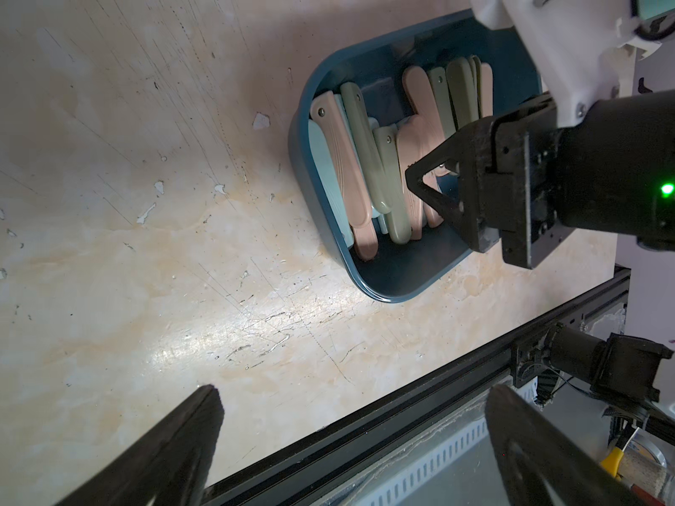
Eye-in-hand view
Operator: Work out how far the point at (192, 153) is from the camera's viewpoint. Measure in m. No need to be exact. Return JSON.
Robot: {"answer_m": 0.19}
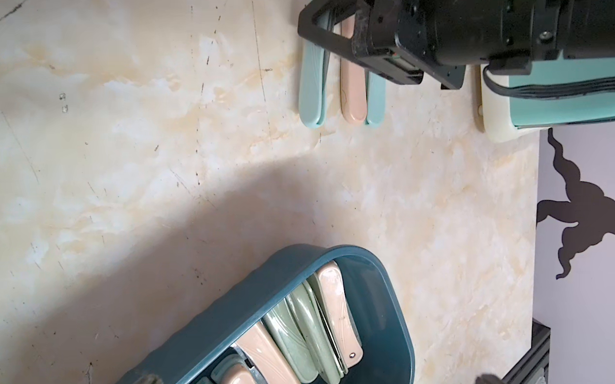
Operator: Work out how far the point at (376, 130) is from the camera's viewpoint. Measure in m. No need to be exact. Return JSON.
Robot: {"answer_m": 0.30}
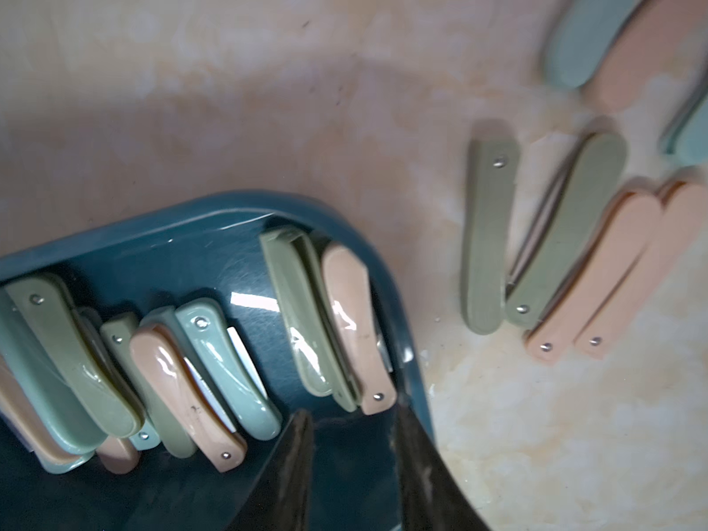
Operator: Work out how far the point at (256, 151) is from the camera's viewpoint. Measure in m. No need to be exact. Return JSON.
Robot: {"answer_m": 0.14}
